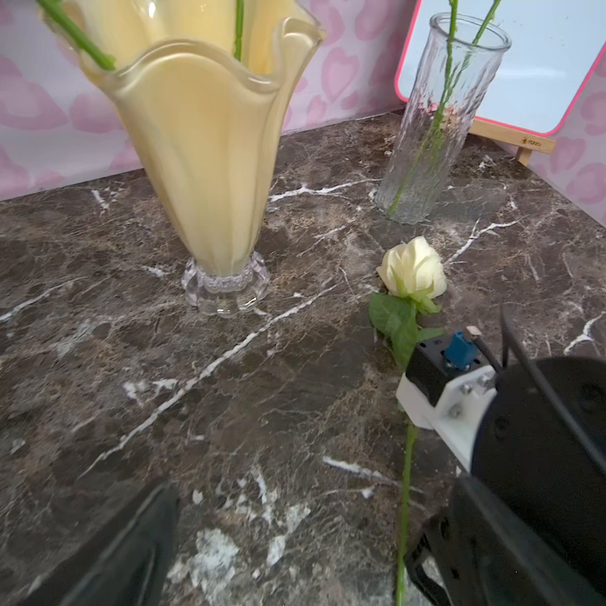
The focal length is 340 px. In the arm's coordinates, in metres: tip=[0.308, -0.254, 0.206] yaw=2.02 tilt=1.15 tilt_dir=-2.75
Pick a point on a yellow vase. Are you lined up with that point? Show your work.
Yellow vase: pixel (202, 106)
Where the gripper would land, going straight down: (283, 553)
Gap right in the picture ≈ -0.060 m
Gap up in the picture ≈ 0.162 m
Picture right, in the arm's axes = (cos(yaw), sin(yaw)) = (cos(2.02), sin(2.02)) = (-0.434, 0.901)
Picture up, in the arm's axes = (-sin(yaw), cos(yaw)) = (-0.901, -0.434)
Move = gap right * picture right + gap up * picture up = -0.060 * (-0.434, 0.901) + 0.162 * (-0.901, -0.434) = (-0.120, -0.124) m
Goal = tip + move = (0.308, -0.254) + (-0.120, -0.124) = (0.188, -0.378) m
Length of the move = sqrt((-0.120)^2 + (-0.124)^2) = 0.173 m
Lined up (within 0.02 m)? 0.173 >= 0.02, so no
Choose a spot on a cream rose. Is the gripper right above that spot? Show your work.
Cream rose: pixel (411, 270)
Where the gripper would land, going straight down: (283, 553)
Gap right in the picture ≈ 0.116 m
Gap up in the picture ≈ 0.219 m
Picture right, in the arm's axes = (cos(yaw), sin(yaw)) = (cos(2.02), sin(2.02)) = (-0.434, 0.901)
Picture up, in the arm's axes = (-sin(yaw), cos(yaw)) = (-0.901, -0.434)
Move = gap right * picture right + gap up * picture up = 0.116 * (-0.434, 0.901) + 0.219 * (-0.901, -0.434) = (-0.248, 0.009) m
Goal = tip + move = (0.308, -0.254) + (-0.248, 0.009) = (0.060, -0.245) m
Length of the move = sqrt((-0.248)^2 + 0.009^2) = 0.248 m
Lined up (within 0.02 m)? 0.248 >= 0.02, so no
